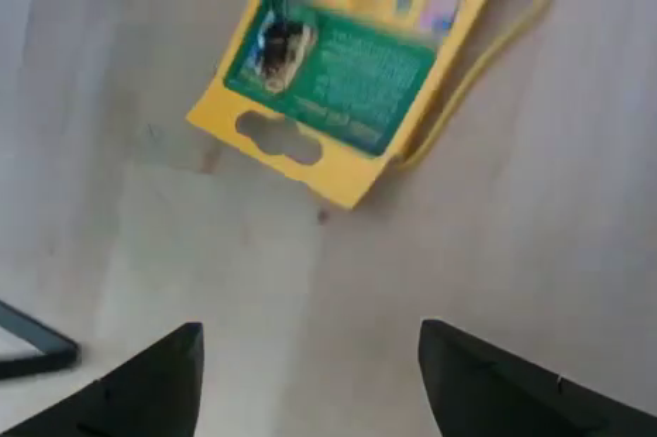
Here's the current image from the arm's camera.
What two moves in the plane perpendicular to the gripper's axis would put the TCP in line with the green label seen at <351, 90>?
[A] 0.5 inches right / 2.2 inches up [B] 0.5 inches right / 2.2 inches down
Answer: A
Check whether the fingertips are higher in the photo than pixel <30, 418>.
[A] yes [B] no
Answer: A
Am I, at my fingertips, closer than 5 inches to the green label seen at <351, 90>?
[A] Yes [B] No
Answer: A
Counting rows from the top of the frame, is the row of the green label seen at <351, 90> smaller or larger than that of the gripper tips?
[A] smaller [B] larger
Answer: A
